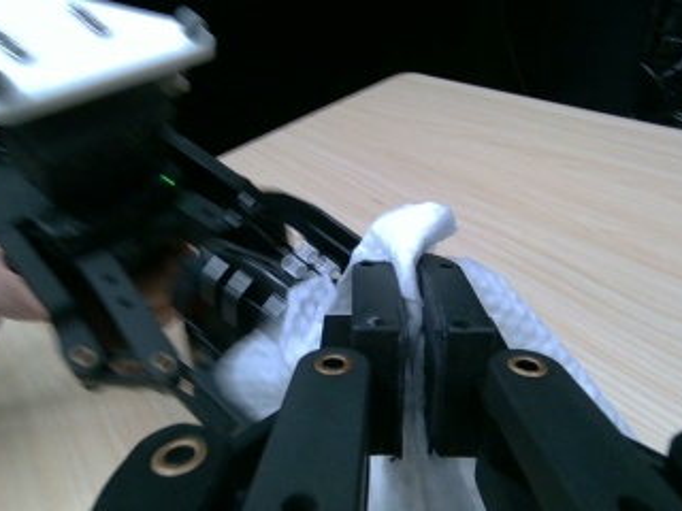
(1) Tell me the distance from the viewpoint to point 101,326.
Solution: 15.0 cm
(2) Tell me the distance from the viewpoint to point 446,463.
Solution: 8.7 cm
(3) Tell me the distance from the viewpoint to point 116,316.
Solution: 14.3 cm
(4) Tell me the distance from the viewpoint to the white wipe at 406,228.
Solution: 11.4 cm
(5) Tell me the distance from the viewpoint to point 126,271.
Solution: 16.4 cm
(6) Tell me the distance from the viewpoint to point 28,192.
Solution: 15.3 cm
